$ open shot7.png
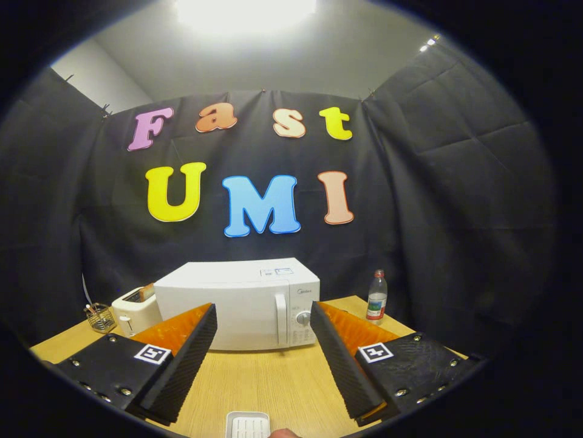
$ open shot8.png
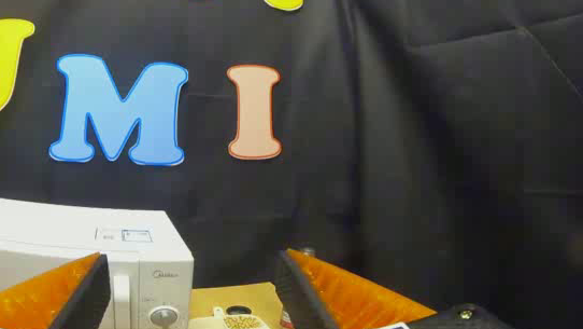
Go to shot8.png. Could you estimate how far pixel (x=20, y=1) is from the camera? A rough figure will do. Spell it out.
Six hundred twenty-eight millimetres
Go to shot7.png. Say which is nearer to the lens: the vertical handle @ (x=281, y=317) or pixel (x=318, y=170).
The vertical handle @ (x=281, y=317)
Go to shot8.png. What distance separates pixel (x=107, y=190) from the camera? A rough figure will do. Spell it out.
Seven hundred eighty-two millimetres
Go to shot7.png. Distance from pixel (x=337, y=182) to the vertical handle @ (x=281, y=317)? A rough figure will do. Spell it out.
Seven hundred seventy-two millimetres
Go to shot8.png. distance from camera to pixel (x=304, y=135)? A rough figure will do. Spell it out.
One thousand twenty-six millimetres
